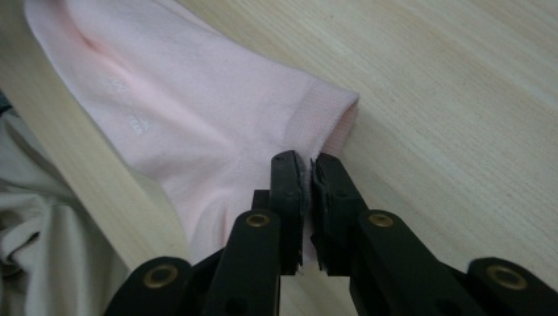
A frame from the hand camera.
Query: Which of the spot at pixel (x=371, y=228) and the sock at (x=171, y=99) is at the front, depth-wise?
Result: The spot at pixel (x=371, y=228).
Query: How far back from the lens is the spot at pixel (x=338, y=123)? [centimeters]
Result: Approximately 10.1 centimeters.
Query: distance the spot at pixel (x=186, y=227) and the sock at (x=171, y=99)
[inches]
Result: Approximately 2.1 inches.
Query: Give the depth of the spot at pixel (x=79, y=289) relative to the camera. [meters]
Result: Approximately 0.179 meters.
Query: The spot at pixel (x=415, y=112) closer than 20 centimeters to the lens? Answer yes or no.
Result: Yes.
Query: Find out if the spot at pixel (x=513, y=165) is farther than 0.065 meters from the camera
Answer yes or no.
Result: Yes.
